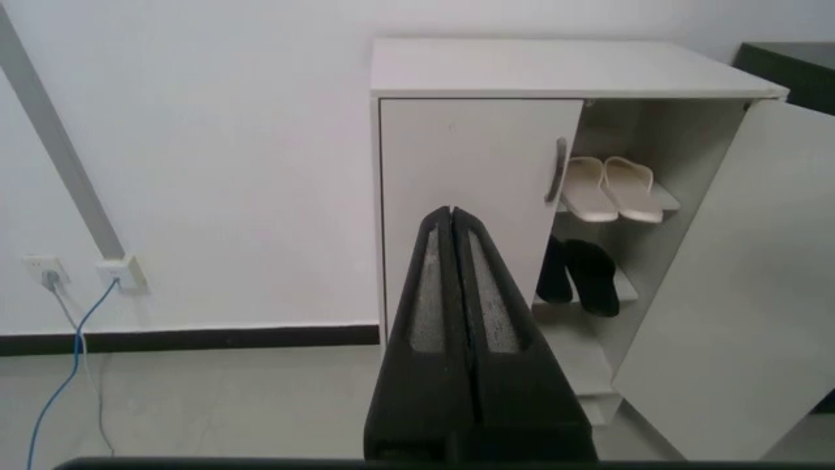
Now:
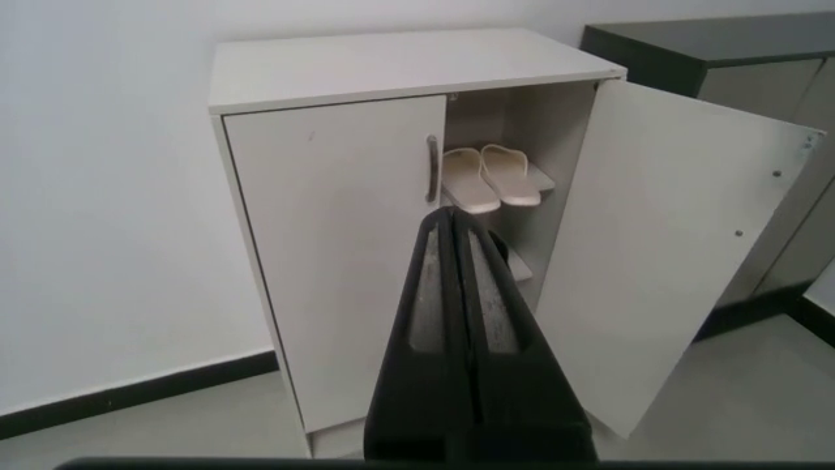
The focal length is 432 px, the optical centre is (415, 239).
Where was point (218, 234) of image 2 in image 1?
[342, 209]
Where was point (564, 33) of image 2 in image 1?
[716, 49]
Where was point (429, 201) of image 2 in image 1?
[547, 202]
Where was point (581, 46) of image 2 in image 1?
[734, 63]
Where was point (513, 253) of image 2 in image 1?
[619, 272]
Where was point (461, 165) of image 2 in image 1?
[581, 173]
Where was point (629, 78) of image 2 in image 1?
[789, 100]
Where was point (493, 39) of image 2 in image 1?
[637, 51]
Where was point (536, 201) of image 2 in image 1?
[658, 219]
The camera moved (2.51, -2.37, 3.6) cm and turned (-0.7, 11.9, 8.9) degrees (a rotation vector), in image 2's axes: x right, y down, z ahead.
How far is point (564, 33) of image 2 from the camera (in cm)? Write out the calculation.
In image 1: (716, 49)
Lens distortion: small
Without the rotation = (716, 49) rotated by (0.7, -11.9, -8.9) degrees = (571, 29)
Disparity in x = 571 - 564 = 7 px, too small to triangulate
Depth by eye ≈ 71.3 cm
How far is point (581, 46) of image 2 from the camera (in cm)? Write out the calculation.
In image 1: (734, 63)
Lens distortion: small
Without the rotation = (734, 63) rotated by (0.7, -11.9, -8.9) degrees = (587, 41)
Disparity in x = 587 - 581 = 6 px, too small to triangulate
Depth by eye ≈ 73.5 cm
